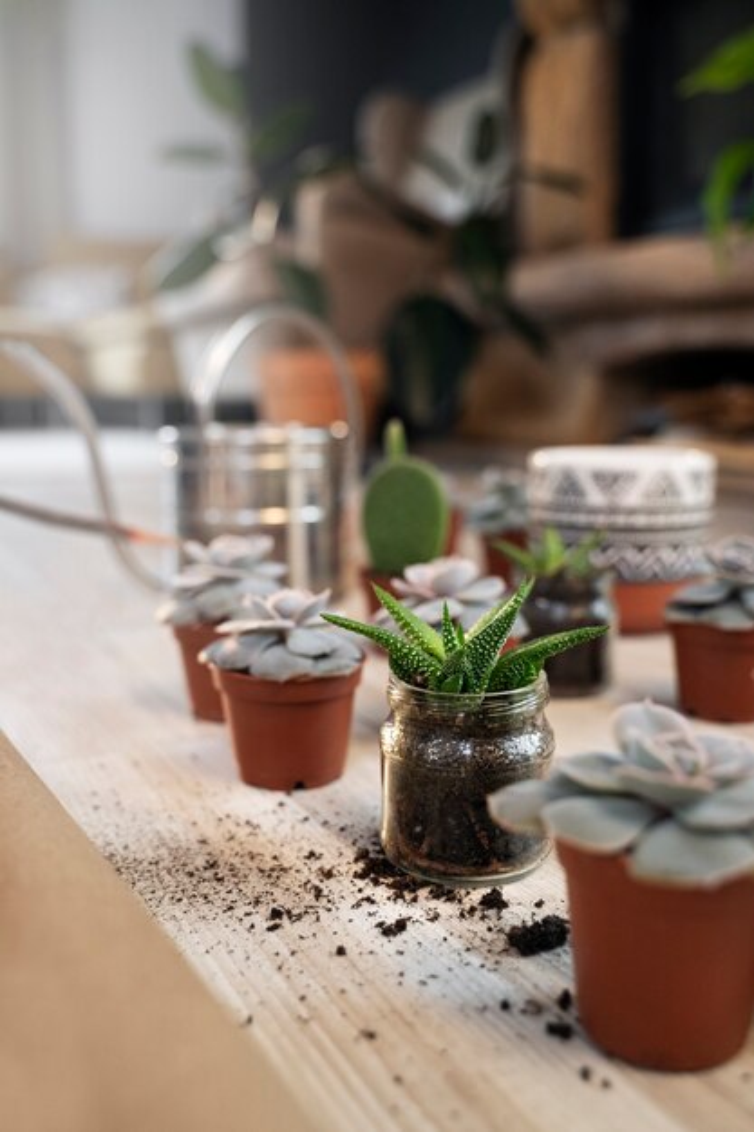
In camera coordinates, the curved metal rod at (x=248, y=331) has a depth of 1136 mm.
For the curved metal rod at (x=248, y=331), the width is 93 mm.
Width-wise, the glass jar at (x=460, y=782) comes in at 58 mm.
